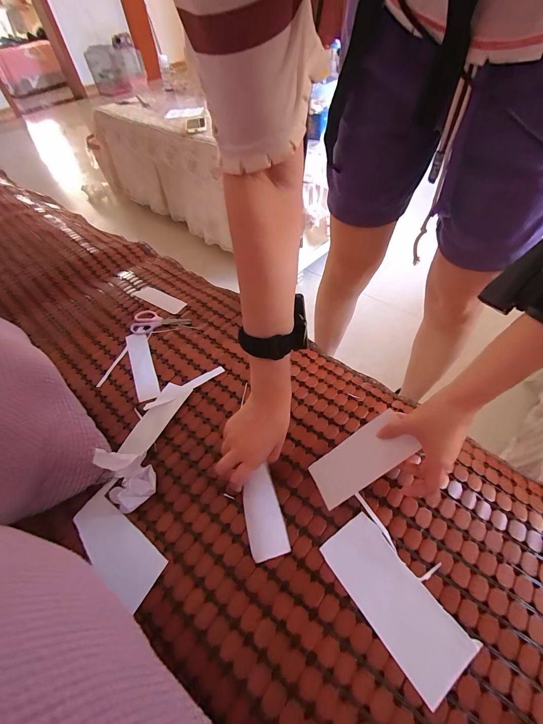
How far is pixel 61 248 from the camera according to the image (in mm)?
821

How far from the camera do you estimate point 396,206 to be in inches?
18.94

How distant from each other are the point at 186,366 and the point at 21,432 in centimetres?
24.1

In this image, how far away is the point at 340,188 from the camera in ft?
1.59

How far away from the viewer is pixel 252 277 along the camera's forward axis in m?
0.29

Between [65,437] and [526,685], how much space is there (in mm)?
540

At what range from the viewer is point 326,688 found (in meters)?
0.28

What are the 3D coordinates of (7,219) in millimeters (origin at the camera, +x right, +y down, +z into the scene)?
(-775, -418, 900)

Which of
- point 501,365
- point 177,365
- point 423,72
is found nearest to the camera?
point 501,365

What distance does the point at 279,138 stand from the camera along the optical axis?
8.77 inches

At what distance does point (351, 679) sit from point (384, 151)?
601 mm

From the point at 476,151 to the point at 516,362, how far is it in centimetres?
27.9

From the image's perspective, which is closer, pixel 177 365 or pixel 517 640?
pixel 517 640

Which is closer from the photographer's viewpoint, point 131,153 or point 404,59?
point 404,59

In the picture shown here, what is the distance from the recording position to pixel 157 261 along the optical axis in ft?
2.61

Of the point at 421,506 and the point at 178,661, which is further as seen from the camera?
the point at 421,506

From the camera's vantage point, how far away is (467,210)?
417 millimetres

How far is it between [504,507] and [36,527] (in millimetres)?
572

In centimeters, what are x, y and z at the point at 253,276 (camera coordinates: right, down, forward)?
(-1.7, -8.0, 28.7)

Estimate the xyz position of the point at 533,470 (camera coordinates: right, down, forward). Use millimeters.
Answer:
(532, 220, 622)

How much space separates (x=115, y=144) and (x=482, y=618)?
6.701 ft

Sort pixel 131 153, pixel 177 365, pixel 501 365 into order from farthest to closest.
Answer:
pixel 131 153
pixel 177 365
pixel 501 365

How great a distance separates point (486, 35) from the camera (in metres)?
0.29
